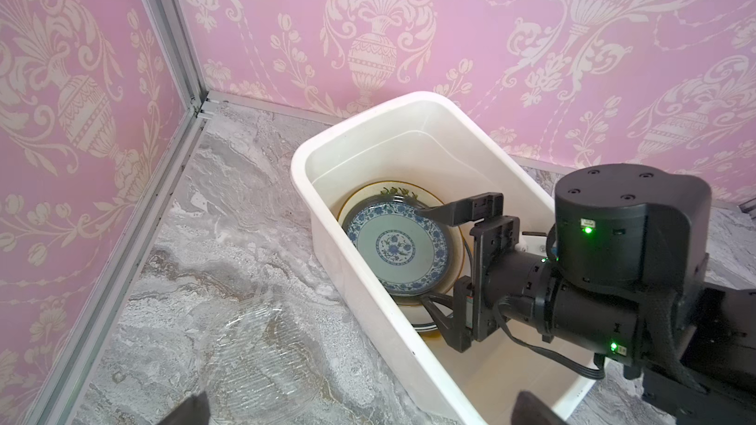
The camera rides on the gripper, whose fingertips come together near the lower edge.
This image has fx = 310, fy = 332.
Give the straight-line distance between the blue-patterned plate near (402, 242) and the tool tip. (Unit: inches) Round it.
Around 14 inches to the blue-patterned plate near (402, 242).

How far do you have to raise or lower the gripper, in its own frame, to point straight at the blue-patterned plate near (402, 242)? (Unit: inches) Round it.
You'd move 5 inches down.

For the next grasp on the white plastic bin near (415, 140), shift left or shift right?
From what I can see, right.

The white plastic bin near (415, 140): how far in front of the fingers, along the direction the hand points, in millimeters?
About 383 millimeters.

